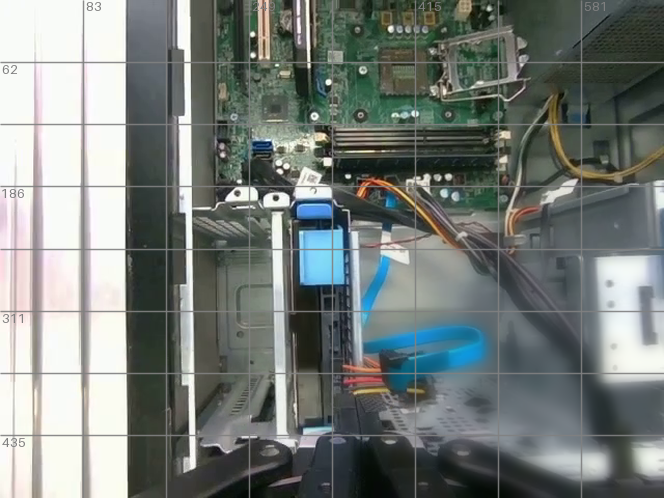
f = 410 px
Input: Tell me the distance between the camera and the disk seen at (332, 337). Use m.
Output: 0.200 m from the camera.
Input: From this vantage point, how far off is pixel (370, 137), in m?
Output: The depth is 0.338 m.
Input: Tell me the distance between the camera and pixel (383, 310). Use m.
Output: About 0.354 m.
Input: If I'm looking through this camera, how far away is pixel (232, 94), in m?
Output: The depth is 0.340 m.
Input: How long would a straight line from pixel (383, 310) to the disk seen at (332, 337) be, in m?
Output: Roughly 0.161 m in a straight line.
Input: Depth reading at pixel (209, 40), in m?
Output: 0.326 m or so.
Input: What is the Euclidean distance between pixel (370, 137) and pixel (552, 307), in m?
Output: That's roughly 0.187 m.
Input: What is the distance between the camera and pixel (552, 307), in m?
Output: Looks like 0.246 m.
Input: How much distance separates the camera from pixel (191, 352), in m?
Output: About 0.182 m from the camera.
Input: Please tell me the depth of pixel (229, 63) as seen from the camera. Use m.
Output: 0.342 m or so.
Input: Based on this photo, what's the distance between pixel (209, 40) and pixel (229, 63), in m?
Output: ~0.023 m
